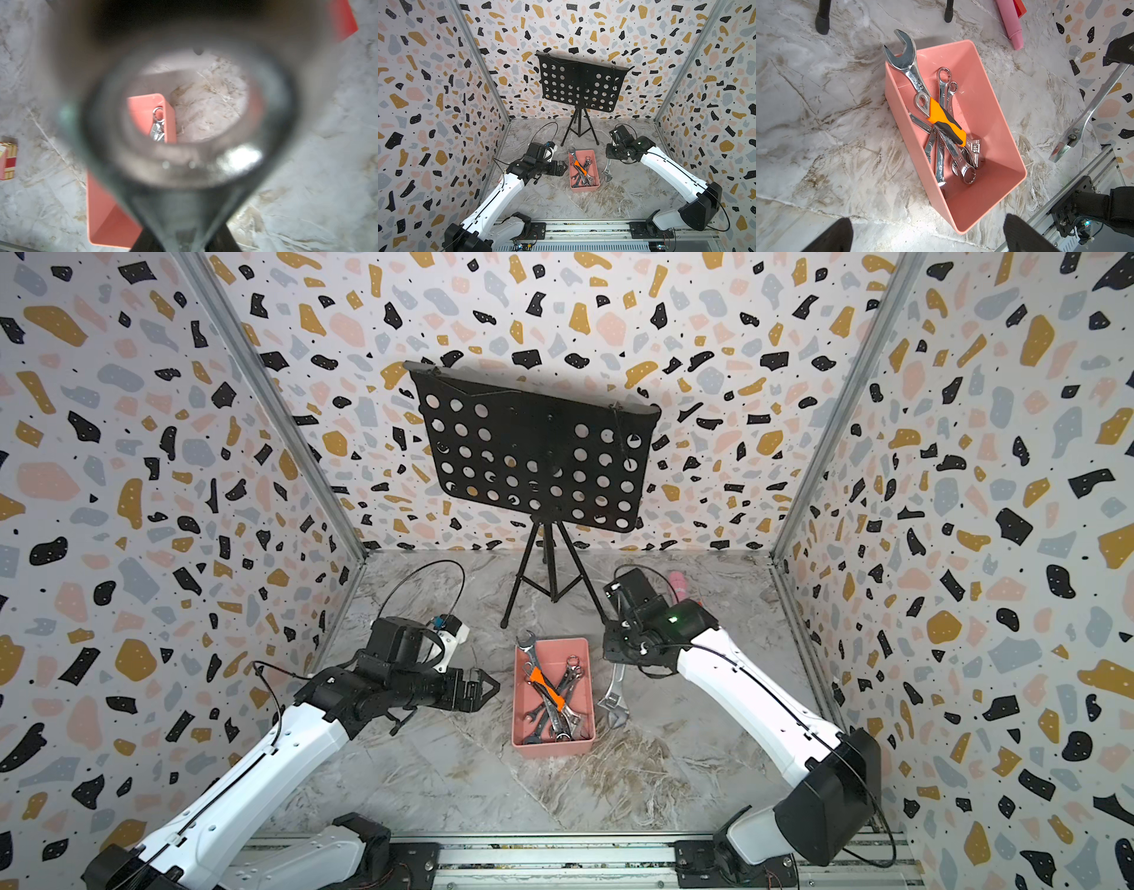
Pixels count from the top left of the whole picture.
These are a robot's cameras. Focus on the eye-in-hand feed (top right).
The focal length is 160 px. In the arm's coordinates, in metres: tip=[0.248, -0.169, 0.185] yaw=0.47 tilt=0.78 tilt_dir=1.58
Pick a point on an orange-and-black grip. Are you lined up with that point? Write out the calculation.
Orange-and-black grip: at (946, 120)
Going straight down, the gripper lands at: (884, 192)
Offset right in the picture ≈ 0.065 m
Offset up in the picture ≈ 0.093 m
Picture right, in the arm's axes = (cos(yaw), sin(yaw)) = (cos(0.47), sin(0.47)) = (0.892, 0.453)
Picture up, in the arm's axes = (-sin(yaw), cos(yaw)) = (-0.453, 0.892)
Move = offset right × picture right + offset up × picture up = 0.065 × (0.892, 0.453) + 0.093 × (-0.453, 0.892) = (0.016, 0.112) m
Target = tip + move = (0.248, -0.169) + (0.016, 0.112) = (0.264, -0.057) m
Length of the move = √(0.016² + 0.112²) = 0.113 m
Lined up (within 0.02 m)? 0.113 ≥ 0.02, so no
